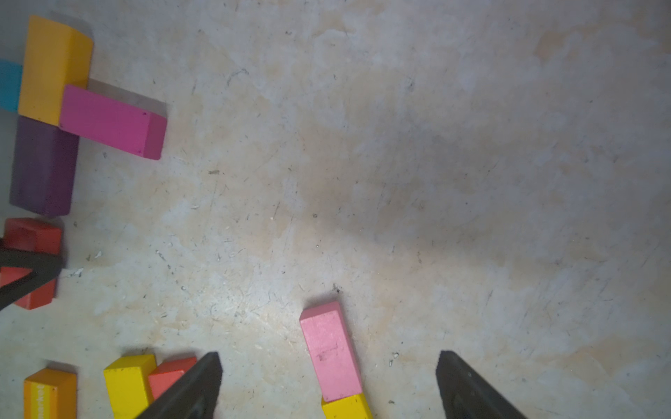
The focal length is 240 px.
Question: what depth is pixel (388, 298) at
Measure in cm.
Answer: ~16.9 cm

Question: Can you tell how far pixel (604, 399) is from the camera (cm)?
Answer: ~17.0 cm

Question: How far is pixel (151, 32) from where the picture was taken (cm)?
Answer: ~15.7 cm

